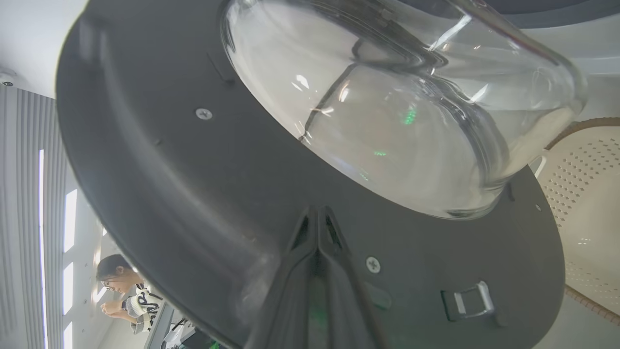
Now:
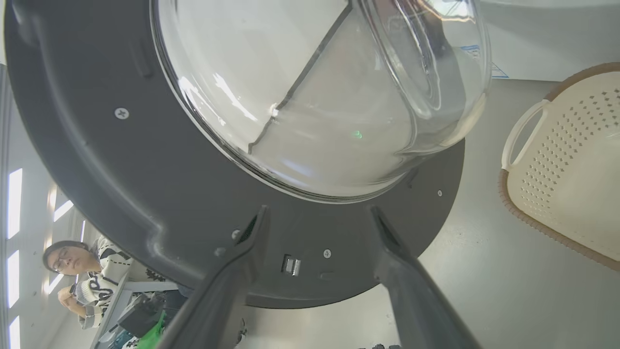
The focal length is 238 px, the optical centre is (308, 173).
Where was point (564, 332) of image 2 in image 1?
out of view
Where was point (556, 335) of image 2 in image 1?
out of view
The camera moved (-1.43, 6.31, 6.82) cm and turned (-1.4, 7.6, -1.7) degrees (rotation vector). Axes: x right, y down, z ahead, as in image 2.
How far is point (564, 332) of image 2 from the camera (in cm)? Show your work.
In image 1: out of view, so can't triangulate
Depth ≈ 30.9 cm
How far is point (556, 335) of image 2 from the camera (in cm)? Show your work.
In image 1: out of view, so can't triangulate
Depth ≈ 31.5 cm
